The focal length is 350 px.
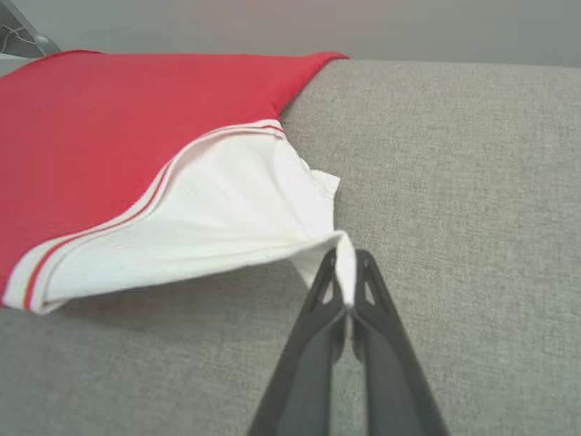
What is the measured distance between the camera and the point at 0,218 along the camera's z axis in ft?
0.784

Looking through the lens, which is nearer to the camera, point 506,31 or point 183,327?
point 183,327

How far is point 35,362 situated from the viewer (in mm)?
192

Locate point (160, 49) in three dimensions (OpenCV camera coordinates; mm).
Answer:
(-225, -294, 642)

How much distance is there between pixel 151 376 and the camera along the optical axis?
6.76 inches

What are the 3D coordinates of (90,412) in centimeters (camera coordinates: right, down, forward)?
(-9.4, 9.2, 17.1)

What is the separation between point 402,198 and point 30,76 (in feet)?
1.222

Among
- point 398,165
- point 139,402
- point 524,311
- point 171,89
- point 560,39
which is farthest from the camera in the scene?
point 560,39

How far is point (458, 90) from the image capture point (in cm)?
23.3

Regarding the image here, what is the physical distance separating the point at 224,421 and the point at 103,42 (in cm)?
74.1

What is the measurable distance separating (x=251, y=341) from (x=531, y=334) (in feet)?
0.420

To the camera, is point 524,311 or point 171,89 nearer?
point 524,311

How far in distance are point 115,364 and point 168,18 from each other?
0.562 metres

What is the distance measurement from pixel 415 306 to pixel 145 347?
13.5 centimetres

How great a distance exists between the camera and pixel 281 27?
1.667 feet

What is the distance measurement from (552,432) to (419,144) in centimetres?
16.1

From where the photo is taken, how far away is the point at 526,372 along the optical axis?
0.132m

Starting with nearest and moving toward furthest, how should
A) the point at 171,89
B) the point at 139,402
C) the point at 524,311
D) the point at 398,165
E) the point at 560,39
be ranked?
the point at 524,311
the point at 139,402
the point at 398,165
the point at 171,89
the point at 560,39

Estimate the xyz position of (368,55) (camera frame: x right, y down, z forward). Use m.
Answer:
(0.110, -0.230, 0.485)

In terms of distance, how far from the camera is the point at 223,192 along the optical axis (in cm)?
18.7

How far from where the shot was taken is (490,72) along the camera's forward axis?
239 mm

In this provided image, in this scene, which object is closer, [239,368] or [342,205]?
[239,368]

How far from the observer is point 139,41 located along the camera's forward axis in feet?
2.114
